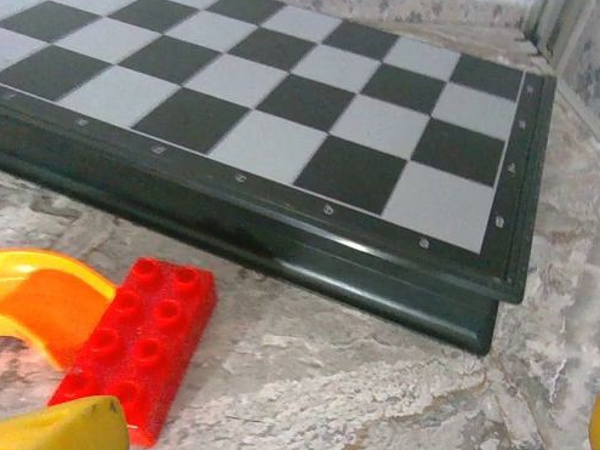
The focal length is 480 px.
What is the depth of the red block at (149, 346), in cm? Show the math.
Physical size ≈ 3.3 cm
Edge pixels: (99, 324), (187, 364)
Size in the image = √((187 − 99)² + (364 − 324)²) = 97 px
Depth = focal length × physical size ÷ size in the image = 480 × 3.3 ÷ 97 = 16.3 cm
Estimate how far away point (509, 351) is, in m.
0.201
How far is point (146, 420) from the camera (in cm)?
14.9
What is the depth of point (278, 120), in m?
0.223
